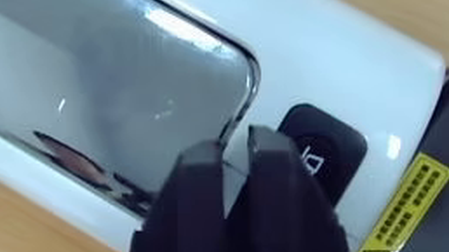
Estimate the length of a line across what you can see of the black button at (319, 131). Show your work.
Real span ≈ 2.0 cm
Edges: (299, 104), (351, 176)
Span in the image = √((351 − 299)² + (176 − 104)²) = 89 px
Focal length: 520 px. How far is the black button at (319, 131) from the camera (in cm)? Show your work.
Depth = focal length × real span / span in the image = 520 × 2.0 / 89 = 11.7 cm
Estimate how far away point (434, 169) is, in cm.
16.6
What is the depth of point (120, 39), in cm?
12.5
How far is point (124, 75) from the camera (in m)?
0.13
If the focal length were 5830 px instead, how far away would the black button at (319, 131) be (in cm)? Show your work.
Depth = focal length × real span / span in the image = 5830 × 2.0 / 89 = 131.0 cm
